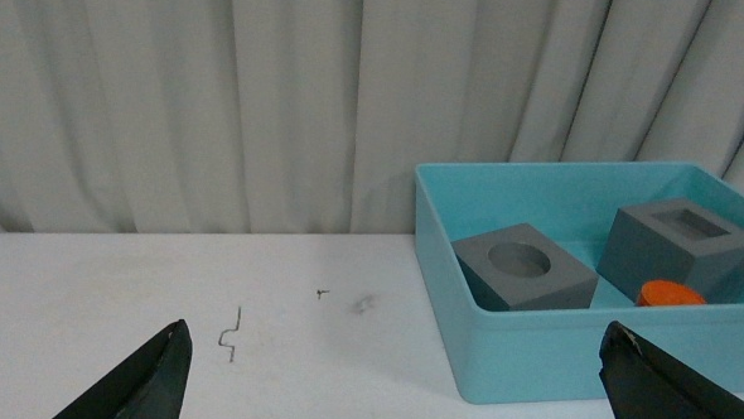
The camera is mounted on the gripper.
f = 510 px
fingertip-to-box at <521, 355> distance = 0.30 m
